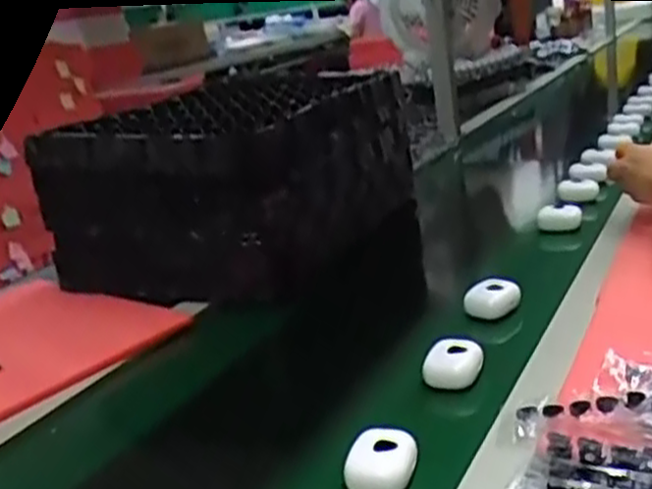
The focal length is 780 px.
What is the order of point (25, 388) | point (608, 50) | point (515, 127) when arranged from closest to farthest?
point (25, 388) < point (515, 127) < point (608, 50)

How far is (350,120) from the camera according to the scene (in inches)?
39.31

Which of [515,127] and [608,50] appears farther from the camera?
[608,50]

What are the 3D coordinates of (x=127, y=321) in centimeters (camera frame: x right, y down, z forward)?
(-21.7, 8.4, 86.9)

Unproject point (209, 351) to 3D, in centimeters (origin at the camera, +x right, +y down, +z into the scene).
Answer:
(-12.9, 11.9, 88.1)

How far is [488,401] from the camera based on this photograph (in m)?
0.67

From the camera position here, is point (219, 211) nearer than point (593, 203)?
Yes

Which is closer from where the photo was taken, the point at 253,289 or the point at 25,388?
the point at 25,388

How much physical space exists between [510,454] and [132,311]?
0.49m

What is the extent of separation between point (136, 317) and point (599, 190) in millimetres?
616

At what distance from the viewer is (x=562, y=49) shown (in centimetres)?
204.2

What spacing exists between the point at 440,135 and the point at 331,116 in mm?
474

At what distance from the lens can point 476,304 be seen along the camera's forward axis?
77.7 centimetres

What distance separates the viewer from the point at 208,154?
847mm

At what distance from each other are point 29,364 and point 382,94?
559 mm

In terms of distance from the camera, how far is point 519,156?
6.346 feet

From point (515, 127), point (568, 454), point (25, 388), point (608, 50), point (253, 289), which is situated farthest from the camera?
point (608, 50)

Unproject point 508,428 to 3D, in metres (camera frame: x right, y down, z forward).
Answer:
(0.136, 0.137, 0.578)

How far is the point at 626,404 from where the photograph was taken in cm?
54.4

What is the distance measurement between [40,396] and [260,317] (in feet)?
0.79

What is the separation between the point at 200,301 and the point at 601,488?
566 mm

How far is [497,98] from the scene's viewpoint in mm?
1801

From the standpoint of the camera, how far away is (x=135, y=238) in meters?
0.93
